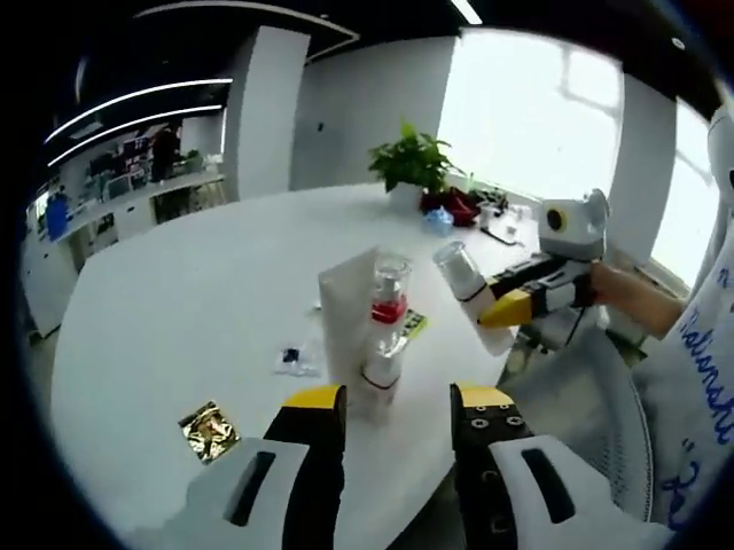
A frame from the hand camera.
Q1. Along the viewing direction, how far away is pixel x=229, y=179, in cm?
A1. 212.2 centimetres

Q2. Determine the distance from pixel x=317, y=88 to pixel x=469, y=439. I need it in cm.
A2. 366.8 centimetres

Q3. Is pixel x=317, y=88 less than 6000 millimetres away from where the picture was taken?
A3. yes

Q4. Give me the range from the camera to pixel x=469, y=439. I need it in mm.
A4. 64 millimetres

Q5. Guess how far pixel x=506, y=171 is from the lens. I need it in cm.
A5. 189.3 centimetres

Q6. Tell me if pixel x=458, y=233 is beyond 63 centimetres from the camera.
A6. yes

